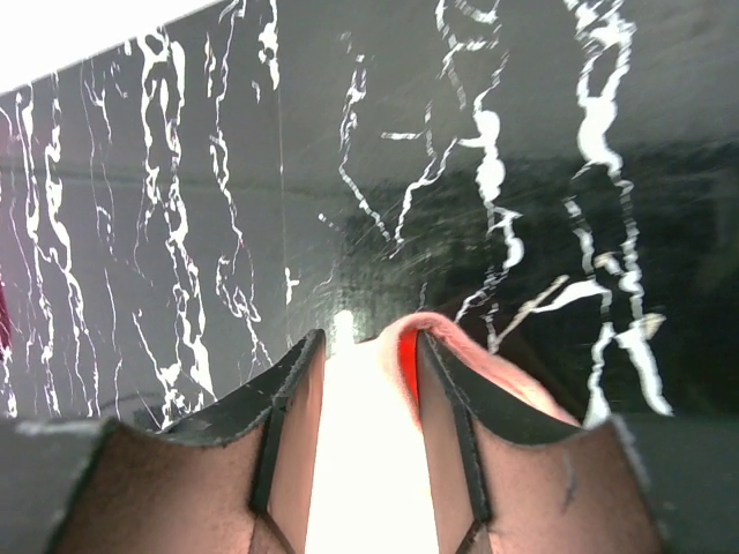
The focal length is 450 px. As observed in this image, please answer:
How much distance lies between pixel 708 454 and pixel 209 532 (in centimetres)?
5.2

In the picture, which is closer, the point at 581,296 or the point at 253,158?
the point at 581,296

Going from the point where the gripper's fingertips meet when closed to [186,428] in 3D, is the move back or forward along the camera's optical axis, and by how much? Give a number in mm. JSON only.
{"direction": "back", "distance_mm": 77}

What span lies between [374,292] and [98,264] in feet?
0.70

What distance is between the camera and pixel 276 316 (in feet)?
0.70

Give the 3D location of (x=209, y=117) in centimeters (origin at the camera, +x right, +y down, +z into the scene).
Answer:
(-8.1, -8.1, 22.1)

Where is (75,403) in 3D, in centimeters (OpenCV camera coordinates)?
(-22.6, 9.2, 33.8)

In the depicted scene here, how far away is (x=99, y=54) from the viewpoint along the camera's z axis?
0.870ft

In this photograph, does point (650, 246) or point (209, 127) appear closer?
point (650, 246)

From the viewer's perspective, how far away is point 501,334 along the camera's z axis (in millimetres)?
155

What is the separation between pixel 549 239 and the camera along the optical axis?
14.3 cm

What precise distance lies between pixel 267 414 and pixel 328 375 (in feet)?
0.37

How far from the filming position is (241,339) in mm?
228

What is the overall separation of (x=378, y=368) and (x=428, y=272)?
41mm

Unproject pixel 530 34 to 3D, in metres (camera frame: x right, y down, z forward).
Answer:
(0.048, -0.077, 0.139)

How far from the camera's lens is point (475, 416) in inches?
3.13

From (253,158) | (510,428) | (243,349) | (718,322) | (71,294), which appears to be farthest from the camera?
(71,294)

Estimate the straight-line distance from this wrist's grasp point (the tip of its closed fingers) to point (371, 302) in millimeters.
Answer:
36

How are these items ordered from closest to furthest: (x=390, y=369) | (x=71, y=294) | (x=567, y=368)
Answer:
(x=567, y=368) < (x=390, y=369) < (x=71, y=294)

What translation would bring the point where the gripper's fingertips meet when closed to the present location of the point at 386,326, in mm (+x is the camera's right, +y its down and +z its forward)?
(7, -2, 31)

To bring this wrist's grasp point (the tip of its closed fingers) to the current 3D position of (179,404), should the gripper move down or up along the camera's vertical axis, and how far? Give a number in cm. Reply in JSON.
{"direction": "down", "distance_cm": 5.3}

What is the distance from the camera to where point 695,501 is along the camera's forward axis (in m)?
0.03

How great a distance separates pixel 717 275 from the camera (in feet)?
0.40

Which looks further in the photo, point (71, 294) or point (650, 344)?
point (71, 294)

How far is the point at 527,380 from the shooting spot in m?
0.15

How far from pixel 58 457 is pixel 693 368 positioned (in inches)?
5.82

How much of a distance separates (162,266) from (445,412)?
0.720 ft
